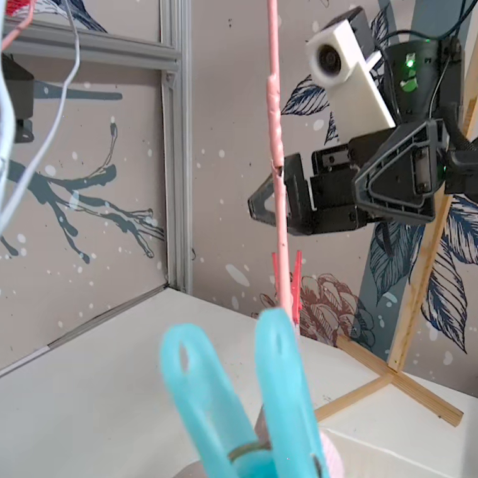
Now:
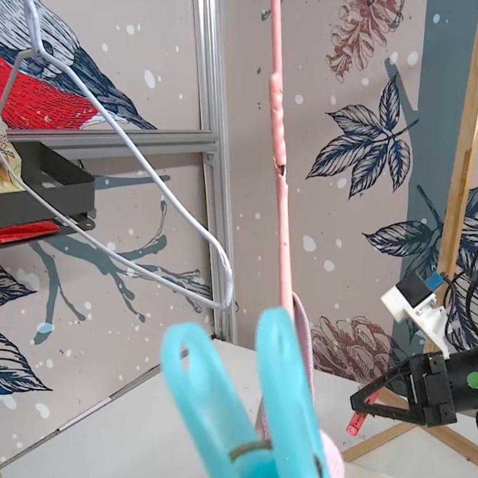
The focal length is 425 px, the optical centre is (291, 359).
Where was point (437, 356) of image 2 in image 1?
moved
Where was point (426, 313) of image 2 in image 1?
moved
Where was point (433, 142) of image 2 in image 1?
hidden
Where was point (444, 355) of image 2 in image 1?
moved
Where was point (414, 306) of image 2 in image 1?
moved
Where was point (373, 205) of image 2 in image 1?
hidden
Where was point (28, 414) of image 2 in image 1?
out of view
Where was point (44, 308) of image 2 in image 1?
out of view
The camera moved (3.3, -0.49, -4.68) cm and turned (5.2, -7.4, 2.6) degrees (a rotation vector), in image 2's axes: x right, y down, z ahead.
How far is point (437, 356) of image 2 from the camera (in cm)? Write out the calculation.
In image 1: it moved, so can't triangulate
Depth ≈ 40.5 cm
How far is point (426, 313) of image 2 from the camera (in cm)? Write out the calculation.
In image 1: it moved, so can't triangulate
Depth ≈ 43.0 cm
